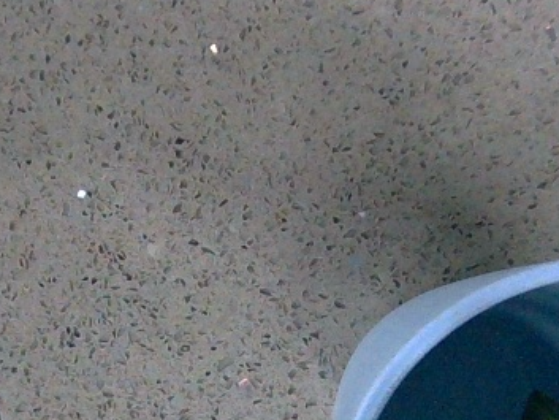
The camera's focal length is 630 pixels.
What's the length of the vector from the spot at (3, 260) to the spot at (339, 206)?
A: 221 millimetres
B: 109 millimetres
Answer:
B
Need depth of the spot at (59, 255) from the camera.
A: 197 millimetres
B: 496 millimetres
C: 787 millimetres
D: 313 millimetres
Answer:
A
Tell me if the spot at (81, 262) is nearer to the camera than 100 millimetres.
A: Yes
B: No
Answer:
B
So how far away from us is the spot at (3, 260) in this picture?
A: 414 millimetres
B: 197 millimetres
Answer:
B
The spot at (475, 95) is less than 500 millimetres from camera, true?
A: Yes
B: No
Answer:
A
